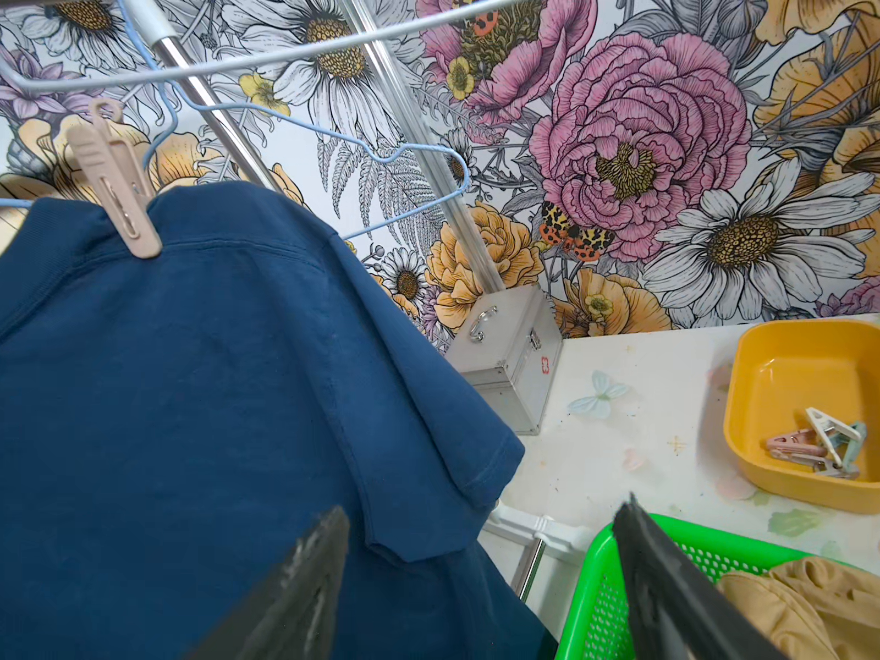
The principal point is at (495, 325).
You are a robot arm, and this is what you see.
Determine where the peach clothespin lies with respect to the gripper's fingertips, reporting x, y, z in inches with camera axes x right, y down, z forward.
[-7.0, -4.4, 3.3]
